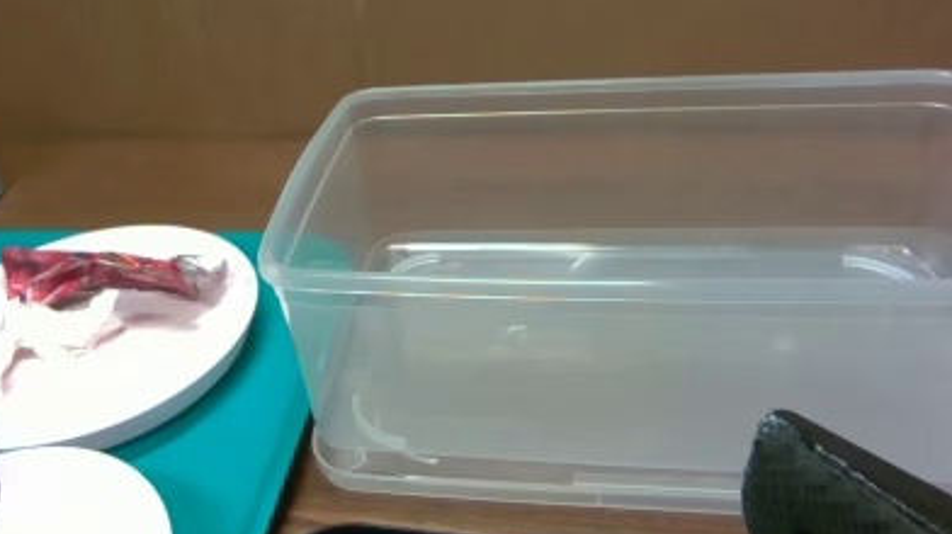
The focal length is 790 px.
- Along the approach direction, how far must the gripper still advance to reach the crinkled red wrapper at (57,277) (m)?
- about 0.306 m
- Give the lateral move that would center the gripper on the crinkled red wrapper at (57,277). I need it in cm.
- left 17.7 cm
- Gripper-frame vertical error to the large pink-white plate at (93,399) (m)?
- down 0.190 m
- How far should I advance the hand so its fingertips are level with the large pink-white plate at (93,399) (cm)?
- about 22.4 cm
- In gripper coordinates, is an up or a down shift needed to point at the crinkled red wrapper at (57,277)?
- down
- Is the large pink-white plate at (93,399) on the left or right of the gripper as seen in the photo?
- left
